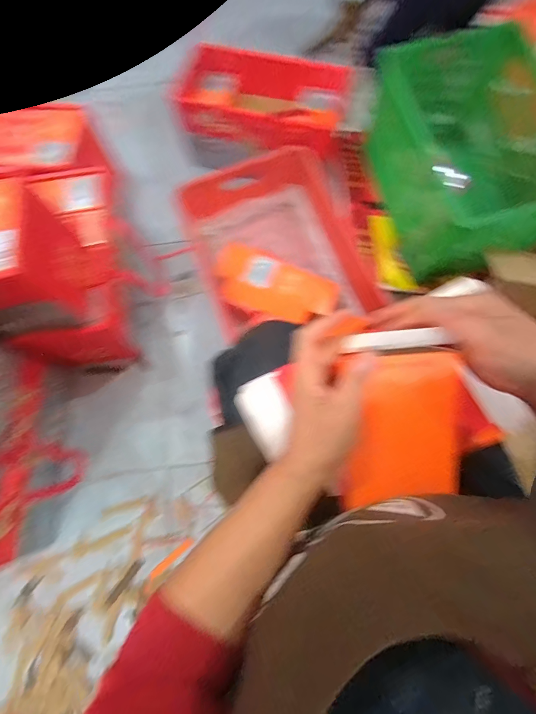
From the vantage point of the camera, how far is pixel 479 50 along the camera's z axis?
0.771m

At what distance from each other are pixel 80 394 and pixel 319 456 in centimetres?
68.2

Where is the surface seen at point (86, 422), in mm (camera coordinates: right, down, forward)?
(-410, 148, 753)

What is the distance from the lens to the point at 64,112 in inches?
32.52

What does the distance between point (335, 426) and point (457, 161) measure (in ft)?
3.621

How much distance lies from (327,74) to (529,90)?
48.4 centimetres

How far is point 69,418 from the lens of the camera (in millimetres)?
740

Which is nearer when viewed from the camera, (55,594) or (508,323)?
(508,323)

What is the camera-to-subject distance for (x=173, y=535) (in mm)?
748

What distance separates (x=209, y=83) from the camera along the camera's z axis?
0.863 metres

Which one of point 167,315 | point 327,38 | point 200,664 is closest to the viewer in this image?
point 200,664

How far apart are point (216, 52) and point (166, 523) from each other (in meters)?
1.139

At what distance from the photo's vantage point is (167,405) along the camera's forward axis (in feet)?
2.775

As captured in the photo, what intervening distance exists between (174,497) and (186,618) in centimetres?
58.4

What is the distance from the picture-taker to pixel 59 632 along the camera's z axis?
69.7 centimetres

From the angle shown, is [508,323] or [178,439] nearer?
[508,323]

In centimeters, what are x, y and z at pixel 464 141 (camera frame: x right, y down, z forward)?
(56.0, -61.5, 95.2)

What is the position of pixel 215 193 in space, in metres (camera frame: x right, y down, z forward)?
(-0.137, -0.431, 0.880)

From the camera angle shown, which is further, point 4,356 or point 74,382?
point 74,382

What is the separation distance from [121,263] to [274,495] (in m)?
0.686

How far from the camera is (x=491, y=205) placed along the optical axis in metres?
0.985

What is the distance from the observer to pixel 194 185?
0.858 m

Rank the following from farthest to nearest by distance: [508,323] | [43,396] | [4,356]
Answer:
[43,396]
[4,356]
[508,323]
